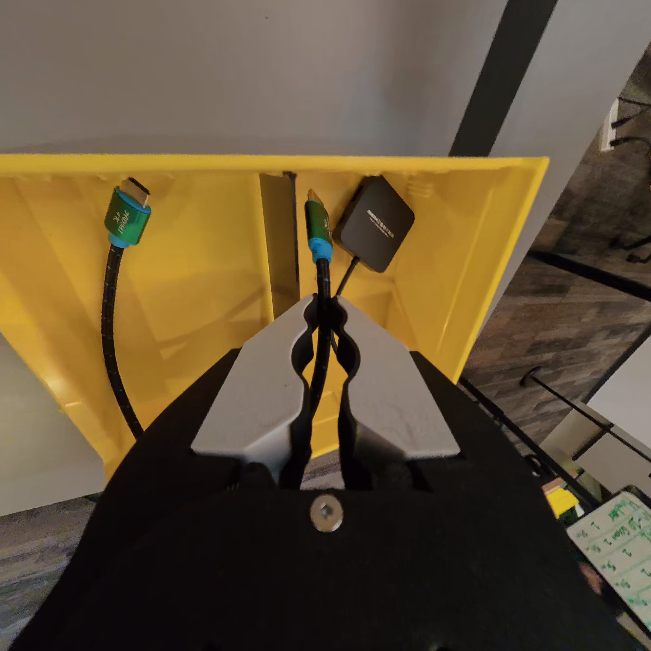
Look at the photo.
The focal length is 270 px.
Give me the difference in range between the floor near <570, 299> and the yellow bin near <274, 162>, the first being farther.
Just about 1881 millimeters.
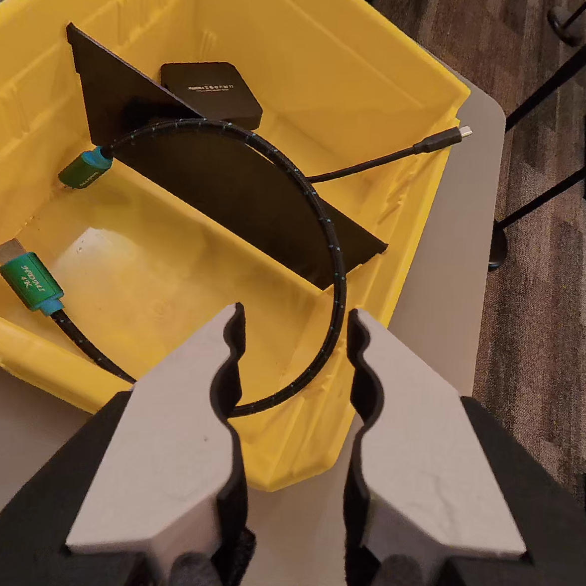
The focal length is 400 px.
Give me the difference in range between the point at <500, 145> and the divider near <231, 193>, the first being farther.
Just about 224 millimeters.
